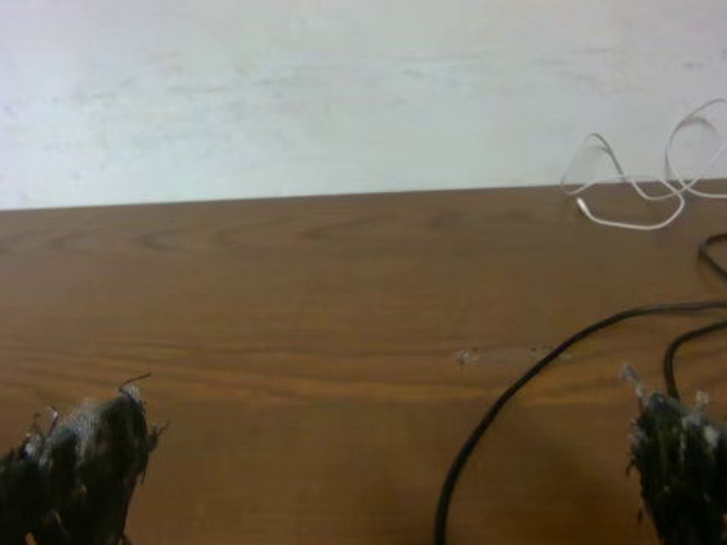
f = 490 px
- depth of the spot at [567, 59]: 0.517 m
- depth of the spot at [241, 276]: 0.480 m
- depth of the spot at [37, 329]: 0.439 m
- depth of the spot at [9, 429]: 0.339 m
